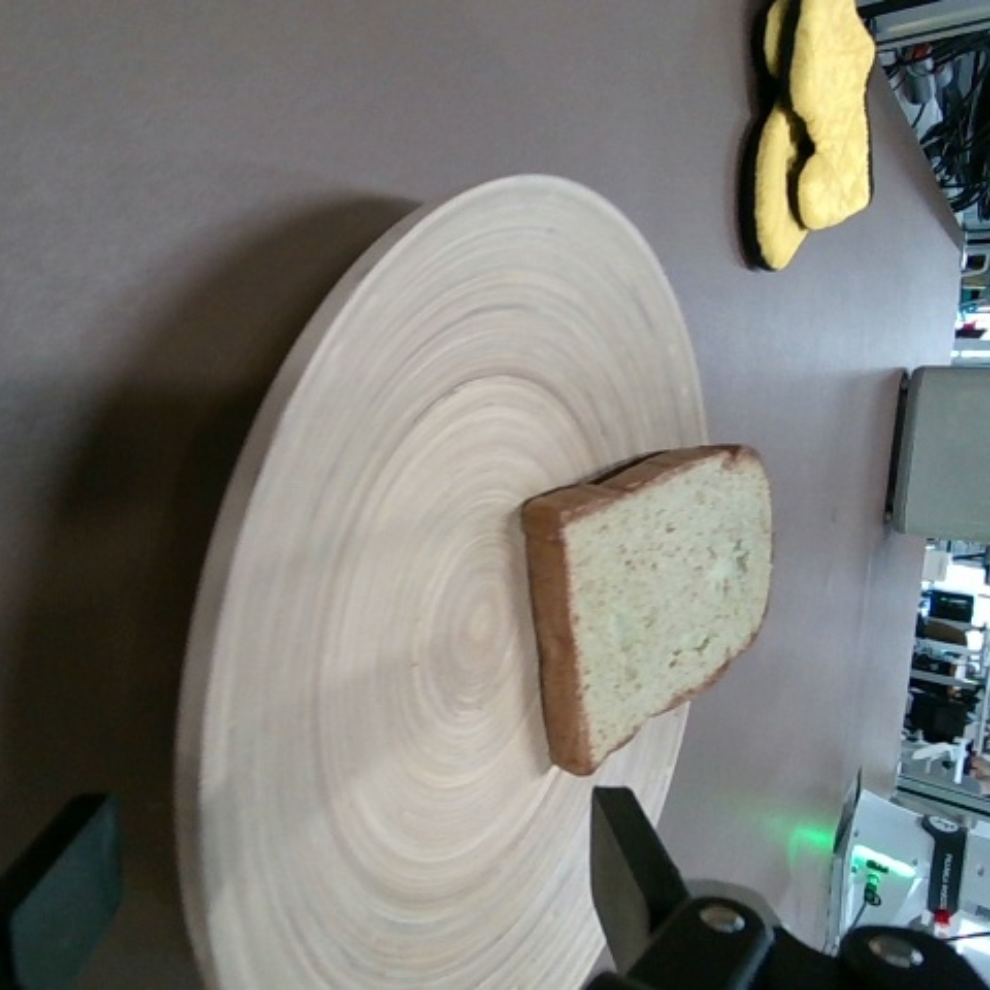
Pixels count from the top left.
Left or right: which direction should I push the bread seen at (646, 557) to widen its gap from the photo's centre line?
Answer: Right.
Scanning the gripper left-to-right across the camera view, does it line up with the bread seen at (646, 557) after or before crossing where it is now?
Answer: After.
